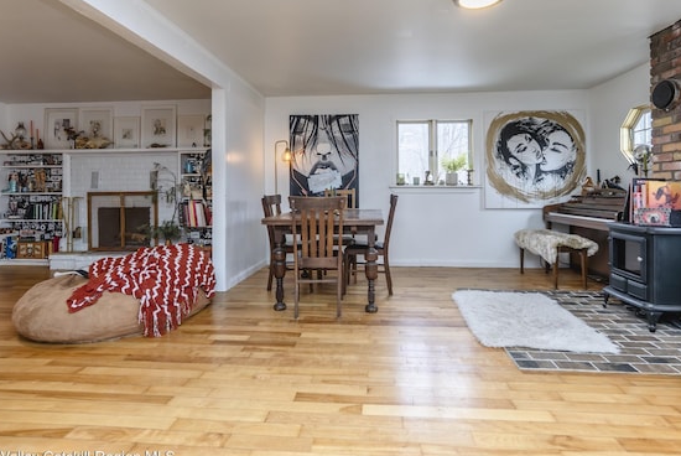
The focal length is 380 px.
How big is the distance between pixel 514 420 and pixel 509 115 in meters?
4.22

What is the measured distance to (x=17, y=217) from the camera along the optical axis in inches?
217

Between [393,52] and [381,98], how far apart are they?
1589 millimetres

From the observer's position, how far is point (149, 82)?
4.47 metres

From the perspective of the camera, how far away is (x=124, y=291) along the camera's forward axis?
2.63m

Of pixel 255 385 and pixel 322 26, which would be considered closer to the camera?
pixel 255 385

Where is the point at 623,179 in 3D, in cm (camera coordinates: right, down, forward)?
(313, -54, 425)

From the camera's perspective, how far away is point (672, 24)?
2.88 metres

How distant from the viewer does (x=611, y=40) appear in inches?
127

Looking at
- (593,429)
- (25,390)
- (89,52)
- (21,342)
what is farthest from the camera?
(89,52)

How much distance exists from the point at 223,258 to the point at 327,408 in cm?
248

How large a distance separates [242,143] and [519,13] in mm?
2945

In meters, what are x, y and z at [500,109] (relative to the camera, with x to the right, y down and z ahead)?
(2.06, -1.53, 4.91)

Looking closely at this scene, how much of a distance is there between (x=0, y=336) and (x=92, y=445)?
1799 mm

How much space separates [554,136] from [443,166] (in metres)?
1.40

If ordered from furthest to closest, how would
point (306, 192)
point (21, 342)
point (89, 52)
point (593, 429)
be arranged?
point (306, 192) > point (89, 52) > point (21, 342) > point (593, 429)

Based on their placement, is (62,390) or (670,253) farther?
(670,253)

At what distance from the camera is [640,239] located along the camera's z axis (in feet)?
8.99

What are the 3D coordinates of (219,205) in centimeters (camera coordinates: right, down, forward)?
(-121, -23, 384)

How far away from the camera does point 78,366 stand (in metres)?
2.18

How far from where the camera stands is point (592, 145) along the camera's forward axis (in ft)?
15.7

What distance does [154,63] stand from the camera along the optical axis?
12.4ft
